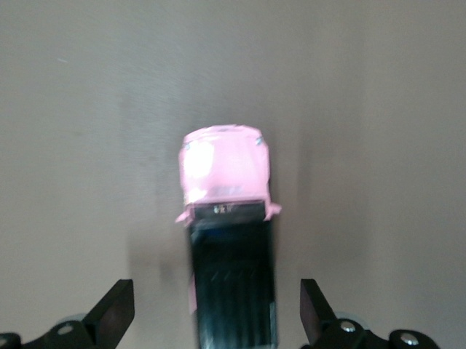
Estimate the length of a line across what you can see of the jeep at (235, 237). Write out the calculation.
Actual size: about 4.4 cm
Opposite edges: (188, 237), (271, 237)
Apparent size = 271 - 188 = 83 px
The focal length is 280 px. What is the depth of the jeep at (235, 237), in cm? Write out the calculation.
Distance from the camera = focal length * actual size / apparent size = 280 * 4.4 / 83 = 14.8 cm
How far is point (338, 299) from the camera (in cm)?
19.1
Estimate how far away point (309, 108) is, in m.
0.18
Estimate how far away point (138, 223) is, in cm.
18.3
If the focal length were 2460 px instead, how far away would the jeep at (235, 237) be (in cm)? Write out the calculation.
Distance from the camera = focal length * actual size / apparent size = 2460 * 4.4 / 83 = 130.4 cm
